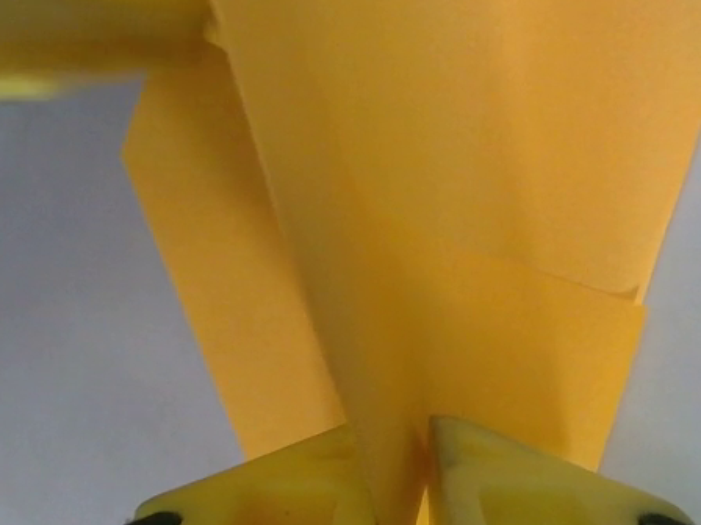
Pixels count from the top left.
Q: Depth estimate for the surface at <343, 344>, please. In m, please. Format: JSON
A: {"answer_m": 0.103}
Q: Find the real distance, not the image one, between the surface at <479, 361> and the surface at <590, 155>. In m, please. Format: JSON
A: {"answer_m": 0.036}
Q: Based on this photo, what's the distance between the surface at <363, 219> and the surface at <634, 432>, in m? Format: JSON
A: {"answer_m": 0.053}
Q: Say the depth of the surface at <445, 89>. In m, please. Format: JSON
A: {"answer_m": 0.099}
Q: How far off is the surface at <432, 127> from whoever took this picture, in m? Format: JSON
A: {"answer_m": 0.100}
